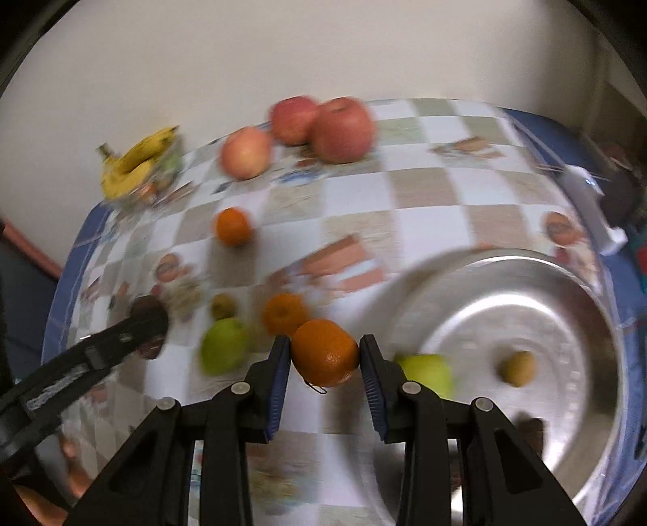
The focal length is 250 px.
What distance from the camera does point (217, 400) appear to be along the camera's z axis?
0.221 ft

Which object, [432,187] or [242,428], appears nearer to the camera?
[242,428]

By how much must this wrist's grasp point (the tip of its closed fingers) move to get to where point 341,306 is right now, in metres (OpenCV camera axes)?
(0.014, -0.014, 0.067)

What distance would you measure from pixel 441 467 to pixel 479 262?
148 millimetres

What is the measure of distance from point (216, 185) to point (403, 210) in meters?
0.261

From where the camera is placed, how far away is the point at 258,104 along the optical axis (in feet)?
1.115

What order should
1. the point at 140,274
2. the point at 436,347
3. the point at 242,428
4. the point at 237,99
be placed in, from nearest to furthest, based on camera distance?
the point at 242,428 < the point at 436,347 < the point at 140,274 < the point at 237,99

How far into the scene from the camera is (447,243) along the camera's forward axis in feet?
0.625

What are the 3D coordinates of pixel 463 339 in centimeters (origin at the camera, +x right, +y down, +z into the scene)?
(10.5, 4.6, 16.0)

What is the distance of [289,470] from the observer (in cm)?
14.6

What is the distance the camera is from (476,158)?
234 mm

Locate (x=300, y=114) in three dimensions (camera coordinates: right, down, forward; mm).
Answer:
(-28, -211, 269)

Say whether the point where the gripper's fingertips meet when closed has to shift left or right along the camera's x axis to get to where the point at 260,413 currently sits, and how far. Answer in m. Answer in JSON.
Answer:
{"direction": "left", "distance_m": 0.021}

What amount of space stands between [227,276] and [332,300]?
11.1cm

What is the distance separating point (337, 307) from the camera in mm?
197

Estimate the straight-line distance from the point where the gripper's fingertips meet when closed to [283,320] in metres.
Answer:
0.054

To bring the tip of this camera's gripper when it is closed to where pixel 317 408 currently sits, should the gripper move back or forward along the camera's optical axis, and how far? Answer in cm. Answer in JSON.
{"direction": "forward", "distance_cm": 3.7}

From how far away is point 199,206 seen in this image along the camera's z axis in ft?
0.984

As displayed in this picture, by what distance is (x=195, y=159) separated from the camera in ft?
1.276

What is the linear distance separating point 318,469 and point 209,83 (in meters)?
0.530

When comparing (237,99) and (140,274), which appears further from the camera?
(237,99)

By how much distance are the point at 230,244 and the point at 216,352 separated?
0.106 meters

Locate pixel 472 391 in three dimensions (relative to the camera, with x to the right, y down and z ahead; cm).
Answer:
(10.9, 8.2, 14.3)

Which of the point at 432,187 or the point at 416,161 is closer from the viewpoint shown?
the point at 432,187

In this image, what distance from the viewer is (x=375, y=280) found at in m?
0.196

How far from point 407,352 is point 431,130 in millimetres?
289

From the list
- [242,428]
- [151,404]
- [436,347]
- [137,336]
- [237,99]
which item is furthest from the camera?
[237,99]
